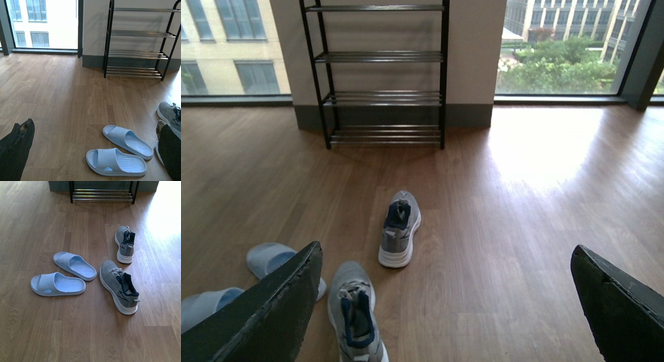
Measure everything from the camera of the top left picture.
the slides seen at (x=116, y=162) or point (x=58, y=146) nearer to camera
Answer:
slides seen at (x=116, y=162)
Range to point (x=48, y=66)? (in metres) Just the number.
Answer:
1.45
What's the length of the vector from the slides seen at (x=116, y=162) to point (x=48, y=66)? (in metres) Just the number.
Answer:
1.13
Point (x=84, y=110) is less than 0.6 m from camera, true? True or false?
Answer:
false
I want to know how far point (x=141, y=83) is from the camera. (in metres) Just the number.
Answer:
1.21
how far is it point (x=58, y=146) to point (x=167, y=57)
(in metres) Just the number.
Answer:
1.23
